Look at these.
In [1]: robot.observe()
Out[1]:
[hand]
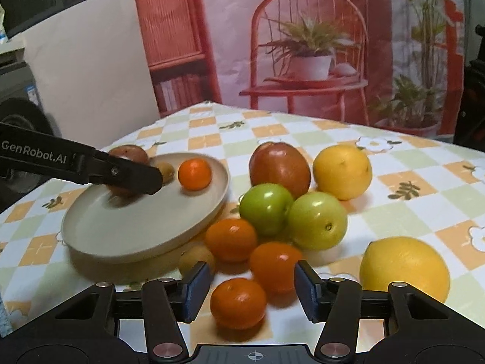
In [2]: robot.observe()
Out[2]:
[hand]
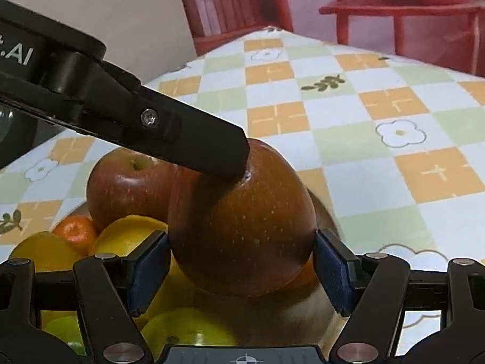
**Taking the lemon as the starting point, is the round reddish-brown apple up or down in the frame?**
up

